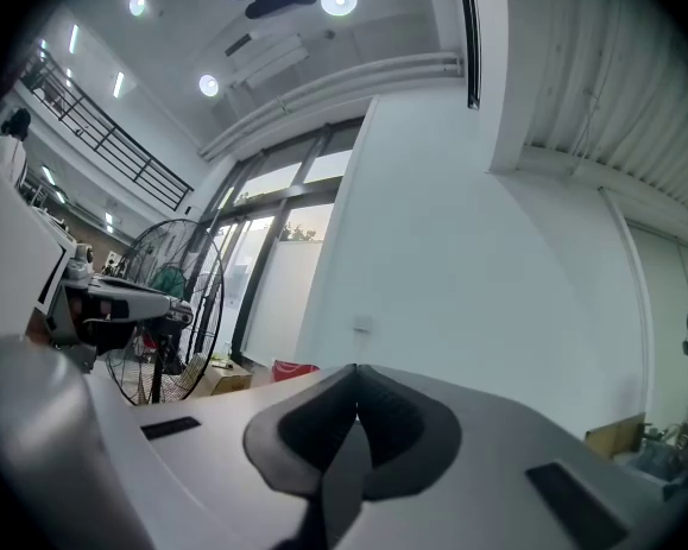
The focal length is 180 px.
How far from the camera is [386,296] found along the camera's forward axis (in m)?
0.969

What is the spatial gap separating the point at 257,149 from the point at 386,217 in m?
4.335

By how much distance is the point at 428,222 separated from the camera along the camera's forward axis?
1.035m

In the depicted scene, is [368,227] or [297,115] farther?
[297,115]

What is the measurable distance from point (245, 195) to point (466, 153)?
3.136 m

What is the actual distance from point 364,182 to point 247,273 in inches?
65.11

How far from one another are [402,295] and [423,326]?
19.8cm

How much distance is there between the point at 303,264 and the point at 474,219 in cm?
147.3

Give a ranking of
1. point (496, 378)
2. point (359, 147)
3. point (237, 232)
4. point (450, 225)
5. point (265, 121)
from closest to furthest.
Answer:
point (496, 378)
point (450, 225)
point (359, 147)
point (237, 232)
point (265, 121)

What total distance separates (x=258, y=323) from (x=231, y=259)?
1.187 metres

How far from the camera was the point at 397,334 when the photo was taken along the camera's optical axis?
873 millimetres

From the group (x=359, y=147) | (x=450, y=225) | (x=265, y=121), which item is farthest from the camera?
(x=265, y=121)

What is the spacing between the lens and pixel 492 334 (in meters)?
0.688

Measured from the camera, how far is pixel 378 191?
1.285 meters

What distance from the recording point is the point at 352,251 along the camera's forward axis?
1.167 meters

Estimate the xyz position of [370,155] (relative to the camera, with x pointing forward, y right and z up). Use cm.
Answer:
(151.6, 23.6, 114.3)

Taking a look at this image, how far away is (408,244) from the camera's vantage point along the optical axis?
1035mm

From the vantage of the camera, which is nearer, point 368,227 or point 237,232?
point 368,227

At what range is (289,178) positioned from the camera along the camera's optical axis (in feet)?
8.399

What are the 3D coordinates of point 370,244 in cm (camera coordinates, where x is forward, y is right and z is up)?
(113.5, 16.7, 19.8)

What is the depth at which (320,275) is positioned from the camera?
3.874 feet

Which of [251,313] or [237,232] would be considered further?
[237,232]

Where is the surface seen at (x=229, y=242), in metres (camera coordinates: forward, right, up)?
(2.499, -1.741, 0.487)
